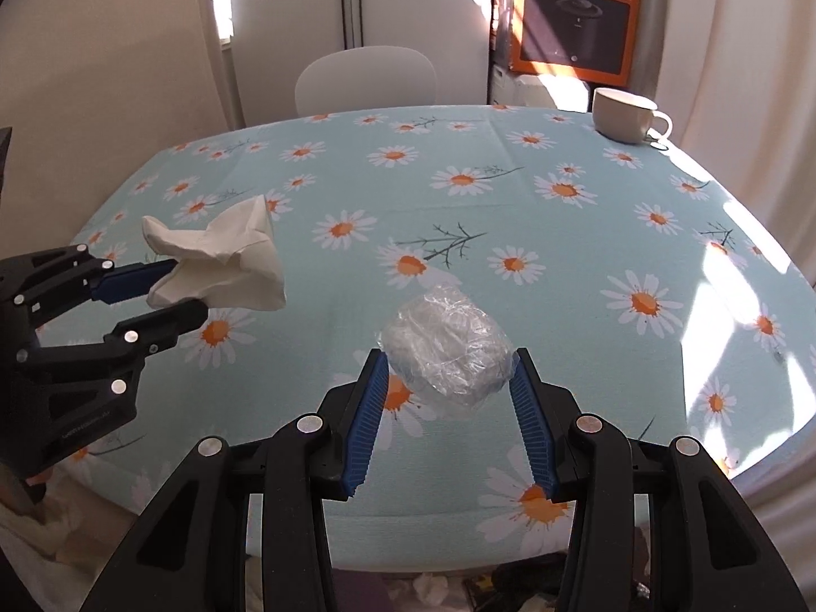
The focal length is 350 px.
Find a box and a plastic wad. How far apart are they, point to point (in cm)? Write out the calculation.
Box: at (575, 4), depth: about 76.1 cm
Plastic wad: at (451, 348), depth: about 12.4 cm
Offset in the image plane: about 93.9 cm
Depth offset = 76.1 - 12.4 = 63.7 cm
Distance = sqrt(offset in the image plane^2 + depth offset^2) = sqrt(93.9^2 + 63.7^2) = 113.5 cm
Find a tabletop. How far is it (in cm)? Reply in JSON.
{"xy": [564, 246], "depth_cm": 26.8}
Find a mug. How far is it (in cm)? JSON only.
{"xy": [623, 116], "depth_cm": 42.0}
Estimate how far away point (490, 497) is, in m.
0.14
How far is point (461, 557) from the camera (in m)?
0.11
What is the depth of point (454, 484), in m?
0.14
